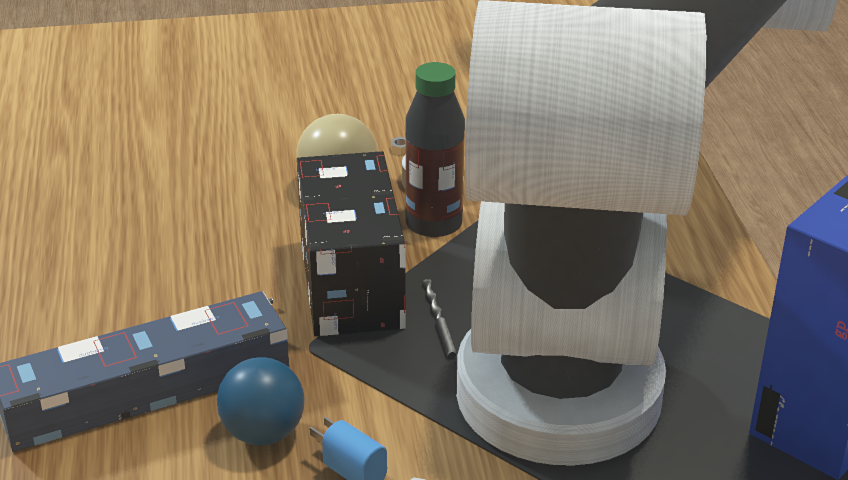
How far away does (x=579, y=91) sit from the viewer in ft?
2.311

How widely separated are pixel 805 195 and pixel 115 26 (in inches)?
70.31

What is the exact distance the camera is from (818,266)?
2.802 ft

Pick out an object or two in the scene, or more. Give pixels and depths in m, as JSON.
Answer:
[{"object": "bottle", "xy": [434, 153], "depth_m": 1.093}]

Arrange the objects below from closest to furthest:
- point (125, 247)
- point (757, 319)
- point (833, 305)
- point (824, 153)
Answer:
point (833, 305), point (757, 319), point (125, 247), point (824, 153)

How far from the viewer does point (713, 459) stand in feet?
3.067

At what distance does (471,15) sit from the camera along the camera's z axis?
145.1 cm

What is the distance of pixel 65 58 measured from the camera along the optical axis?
1.374m

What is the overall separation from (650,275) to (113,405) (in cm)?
36.3

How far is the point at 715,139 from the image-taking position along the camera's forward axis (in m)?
3.030

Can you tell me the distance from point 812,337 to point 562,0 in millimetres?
678

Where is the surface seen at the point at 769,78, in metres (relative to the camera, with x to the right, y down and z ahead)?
(0.776, -0.363, 3.243)

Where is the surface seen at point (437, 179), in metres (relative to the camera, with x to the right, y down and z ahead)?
(0.010, -0.046, 1.107)

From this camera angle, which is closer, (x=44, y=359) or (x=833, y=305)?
(x=833, y=305)

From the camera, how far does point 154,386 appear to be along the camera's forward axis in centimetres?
96.1

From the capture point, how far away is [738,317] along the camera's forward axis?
3.460 feet

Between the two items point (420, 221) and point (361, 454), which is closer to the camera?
point (361, 454)

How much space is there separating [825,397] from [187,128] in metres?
0.623
